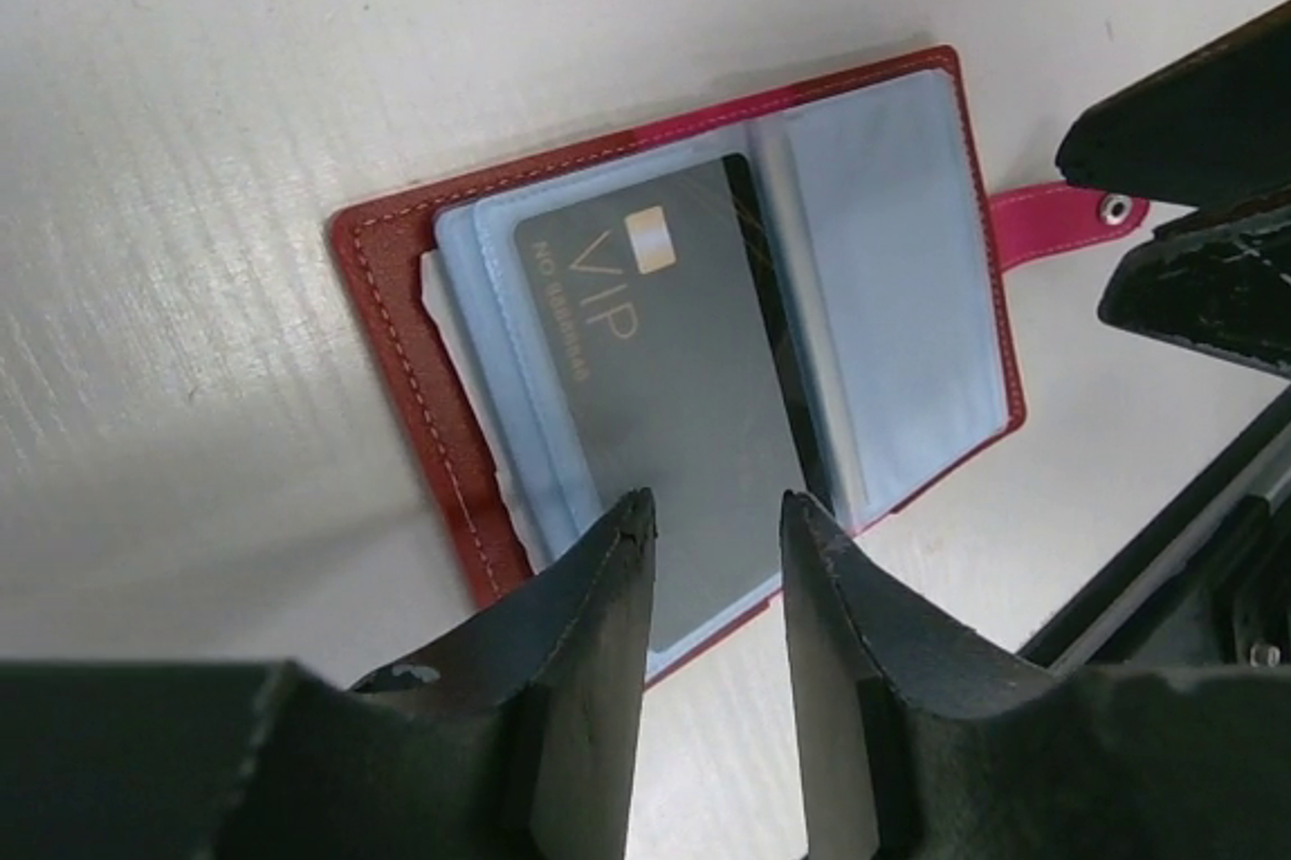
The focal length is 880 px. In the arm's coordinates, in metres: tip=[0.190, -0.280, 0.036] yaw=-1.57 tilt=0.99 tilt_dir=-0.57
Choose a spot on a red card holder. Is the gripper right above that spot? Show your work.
Red card holder: pixel (382, 236)
Where the gripper would land: (643, 491)
Gap right in the picture ≈ -0.045 m
Gap up in the picture ≈ 0.045 m
Picture right, in the arm's axes = (cos(yaw), sin(yaw)) = (cos(-1.57), sin(-1.57)) = (0.001, -1.000)
Picture up, in the arm's axes = (-sin(yaw), cos(yaw)) = (1.000, 0.001)
Move = gap right * picture right + gap up * picture up = -0.045 * (0.001, -1.000) + 0.045 * (1.000, 0.001) = (0.045, 0.045) m
Goal = tip + move = (0.190, -0.280) + (0.045, 0.045) = (0.235, -0.235) m
Distance to move = sqrt(0.045^2 + 0.045^2) = 0.064 m
Lined up (within 0.02 m)? 0.064 >= 0.02, so no
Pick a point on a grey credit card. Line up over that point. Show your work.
Grey credit card: pixel (645, 272)
Where the gripper would land: (643, 491)
Gap right in the picture ≈ 0.001 m
Gap up in the picture ≈ 0.041 m
Picture right, in the arm's axes = (cos(yaw), sin(yaw)) = (cos(-1.57), sin(-1.57)) = (0.001, -1.000)
Picture up, in the arm's axes = (-sin(yaw), cos(yaw)) = (1.000, 0.001)
Move = gap right * picture right + gap up * picture up = 0.001 * (0.001, -1.000) + 0.041 * (1.000, 0.001) = (0.041, -0.001) m
Goal = tip + move = (0.190, -0.280) + (0.041, -0.001) = (0.231, -0.281) m
Distance to move = sqrt(0.041^2 + (-0.001)^2) = 0.041 m
Lined up before moving (within 0.02 m)? 0.041 >= 0.02, so no
